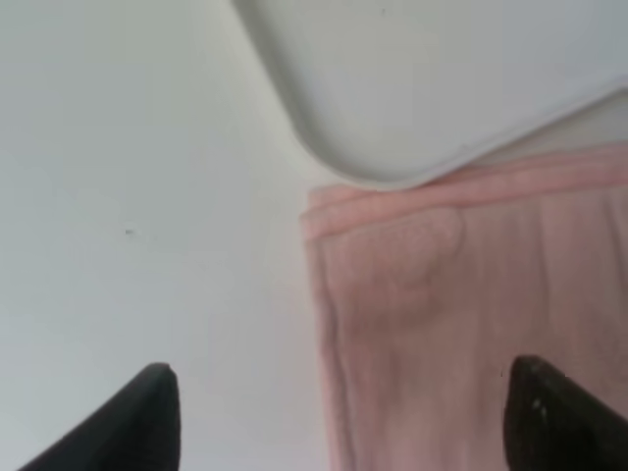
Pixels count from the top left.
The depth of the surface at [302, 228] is 19.8 centimeters.
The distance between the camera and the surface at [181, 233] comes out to 20.2 centimeters.
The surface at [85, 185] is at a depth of 20.5 centimeters.
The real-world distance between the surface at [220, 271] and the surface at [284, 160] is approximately 4.3 centimeters.
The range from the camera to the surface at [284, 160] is 20.3 centimeters.
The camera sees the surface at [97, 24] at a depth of 21.2 centimeters.
